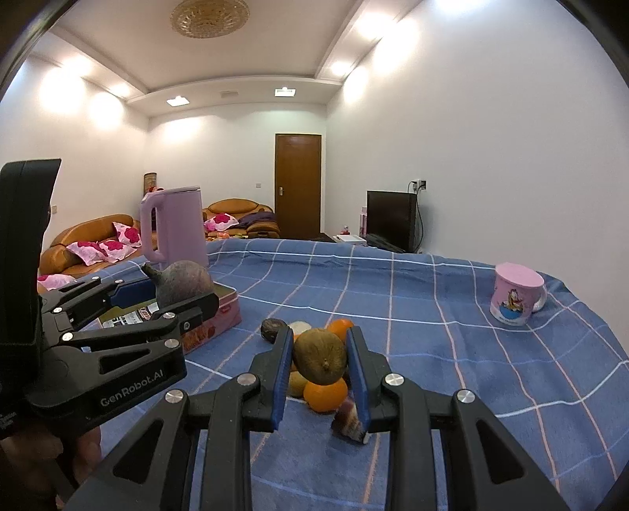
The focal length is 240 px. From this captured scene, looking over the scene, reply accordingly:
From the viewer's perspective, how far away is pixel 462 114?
3.402ft

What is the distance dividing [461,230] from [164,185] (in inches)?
183.52

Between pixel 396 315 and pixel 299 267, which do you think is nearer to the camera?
pixel 396 315

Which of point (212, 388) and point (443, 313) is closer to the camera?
point (212, 388)

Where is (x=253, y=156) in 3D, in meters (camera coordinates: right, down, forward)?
(-1.171, -2.085, 3.951)

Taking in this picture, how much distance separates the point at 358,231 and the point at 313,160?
2123 mm

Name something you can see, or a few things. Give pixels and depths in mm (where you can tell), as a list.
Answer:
- olive-brown fruit [320, 362]: 104 mm
- dark fruit [273, 328]

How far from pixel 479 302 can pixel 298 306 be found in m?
0.346

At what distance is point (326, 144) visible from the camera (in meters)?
4.119

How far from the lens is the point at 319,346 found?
4.16 inches

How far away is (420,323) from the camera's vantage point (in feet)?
1.101

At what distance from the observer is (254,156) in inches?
155.71

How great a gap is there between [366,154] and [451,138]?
139.7 centimetres

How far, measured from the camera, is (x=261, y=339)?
11.89 inches

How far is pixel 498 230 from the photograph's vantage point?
96.9 cm

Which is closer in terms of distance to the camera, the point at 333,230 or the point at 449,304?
the point at 449,304

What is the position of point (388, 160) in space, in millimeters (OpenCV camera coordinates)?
(670, -1028, 2032)

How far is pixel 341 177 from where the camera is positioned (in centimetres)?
343.4
